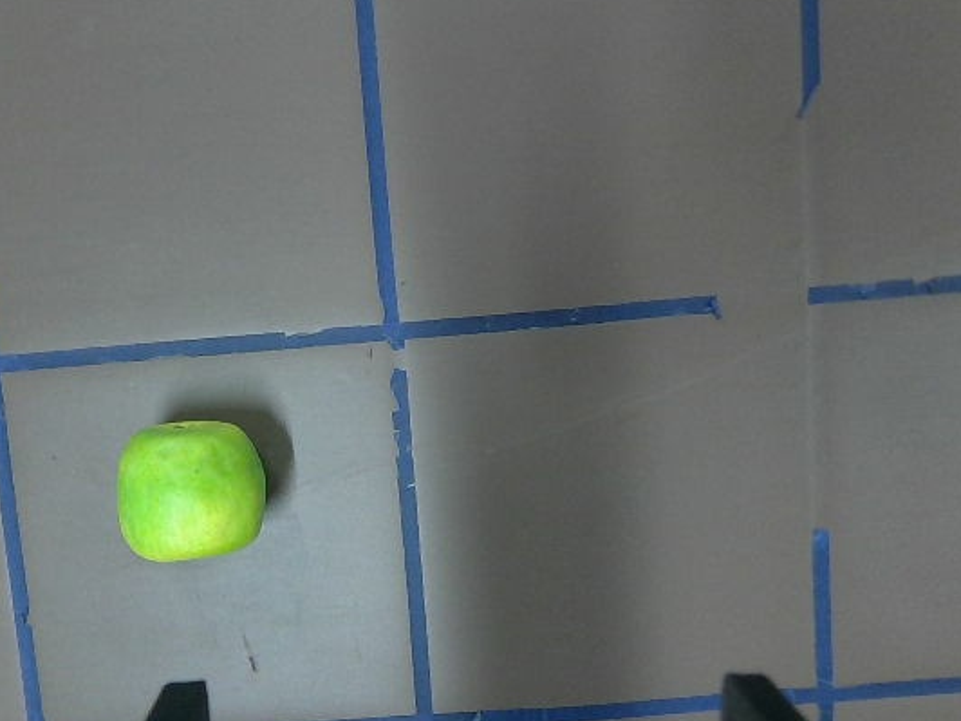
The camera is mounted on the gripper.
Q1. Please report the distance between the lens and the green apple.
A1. ~42 centimetres

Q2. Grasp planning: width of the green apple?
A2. ~7 centimetres

